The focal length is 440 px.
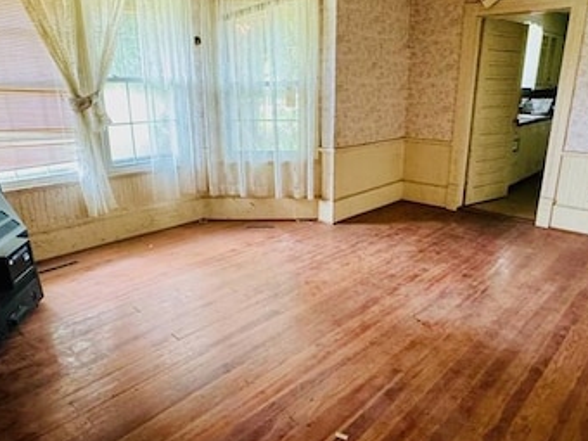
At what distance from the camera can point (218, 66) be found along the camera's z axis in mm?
4017

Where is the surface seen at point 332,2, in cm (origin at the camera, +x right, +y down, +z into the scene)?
(36, -193, 381)

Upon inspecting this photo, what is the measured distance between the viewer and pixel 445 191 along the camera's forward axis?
15.7 ft

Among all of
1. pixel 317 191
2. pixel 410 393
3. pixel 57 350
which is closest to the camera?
pixel 410 393

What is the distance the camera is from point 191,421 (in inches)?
73.3

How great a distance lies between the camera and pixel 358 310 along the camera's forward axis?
2704 mm

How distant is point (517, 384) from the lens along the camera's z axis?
2.01 meters

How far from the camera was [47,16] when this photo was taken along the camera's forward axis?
3147mm

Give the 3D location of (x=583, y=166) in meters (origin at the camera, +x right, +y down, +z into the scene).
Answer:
(2.61, -0.48, 3.80)

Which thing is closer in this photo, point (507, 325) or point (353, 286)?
point (507, 325)

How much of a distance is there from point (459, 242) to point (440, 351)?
1.73 m

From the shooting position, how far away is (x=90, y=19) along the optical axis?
11.0 ft

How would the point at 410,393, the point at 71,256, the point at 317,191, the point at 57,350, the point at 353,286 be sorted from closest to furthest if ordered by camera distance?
the point at 410,393, the point at 57,350, the point at 353,286, the point at 71,256, the point at 317,191

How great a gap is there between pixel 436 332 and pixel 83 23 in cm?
332

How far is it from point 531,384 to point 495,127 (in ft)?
11.4

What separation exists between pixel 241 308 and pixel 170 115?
2.08 metres

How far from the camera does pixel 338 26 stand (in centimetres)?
385

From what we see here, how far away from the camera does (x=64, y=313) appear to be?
2.72 meters

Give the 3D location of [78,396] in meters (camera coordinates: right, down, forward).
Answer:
(-0.97, 0.80, 2.02)

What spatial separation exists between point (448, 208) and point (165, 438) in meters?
3.88

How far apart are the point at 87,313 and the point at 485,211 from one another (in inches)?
153

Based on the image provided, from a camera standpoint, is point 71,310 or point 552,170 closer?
point 71,310
